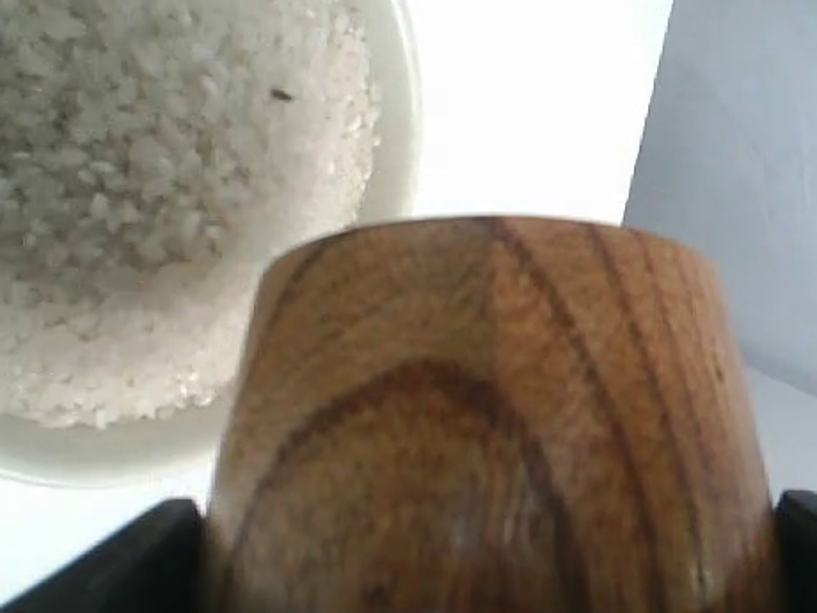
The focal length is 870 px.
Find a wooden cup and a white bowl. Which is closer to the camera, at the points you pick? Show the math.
Wooden cup: pixel (489, 610), depth ≈ 7.9 cm
White bowl: pixel (11, 446), depth ≈ 15.8 cm
Comparison: 7.9 < 15.8
Answer: wooden cup
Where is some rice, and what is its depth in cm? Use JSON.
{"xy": [130, 139], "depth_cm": 16.2}
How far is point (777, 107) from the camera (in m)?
0.55
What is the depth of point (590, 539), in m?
0.08
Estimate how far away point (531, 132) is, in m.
0.35
